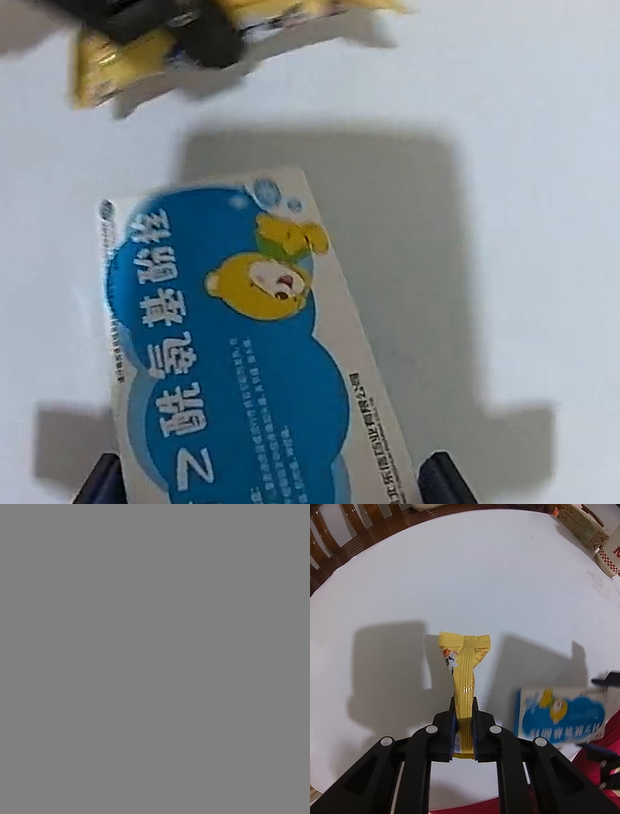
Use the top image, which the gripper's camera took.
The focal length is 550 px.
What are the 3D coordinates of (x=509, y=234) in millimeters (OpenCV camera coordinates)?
(73, -8, 190)

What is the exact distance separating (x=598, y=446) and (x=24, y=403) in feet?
0.648

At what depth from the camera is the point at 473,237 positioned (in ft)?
0.619

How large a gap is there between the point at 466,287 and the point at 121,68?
0.468 ft

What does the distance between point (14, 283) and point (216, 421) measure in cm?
11.3

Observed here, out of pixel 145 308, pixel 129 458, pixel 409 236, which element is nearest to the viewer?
pixel 129 458

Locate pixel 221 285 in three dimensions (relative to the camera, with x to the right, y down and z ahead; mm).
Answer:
(-21, 8, 131)

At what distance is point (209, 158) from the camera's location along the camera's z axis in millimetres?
195

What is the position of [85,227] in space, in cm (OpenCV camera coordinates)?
(-8.0, -1.0, 18.4)

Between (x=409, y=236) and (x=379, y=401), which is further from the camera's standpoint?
(x=409, y=236)

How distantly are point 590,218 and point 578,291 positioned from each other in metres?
0.033

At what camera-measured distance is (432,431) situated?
162mm

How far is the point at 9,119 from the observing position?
0.203 meters

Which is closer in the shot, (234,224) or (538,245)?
(234,224)

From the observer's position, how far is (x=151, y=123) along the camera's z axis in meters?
0.202

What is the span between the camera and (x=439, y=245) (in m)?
0.187

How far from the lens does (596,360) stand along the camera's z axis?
0.173 m

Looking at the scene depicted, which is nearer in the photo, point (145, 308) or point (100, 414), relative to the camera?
point (145, 308)

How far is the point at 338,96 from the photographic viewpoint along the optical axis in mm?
209

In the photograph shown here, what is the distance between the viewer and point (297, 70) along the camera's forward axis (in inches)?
8.41

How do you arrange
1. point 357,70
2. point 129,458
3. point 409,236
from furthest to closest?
point 357,70 > point 409,236 > point 129,458

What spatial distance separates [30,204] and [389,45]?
159 mm

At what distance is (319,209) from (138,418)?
0.104 meters
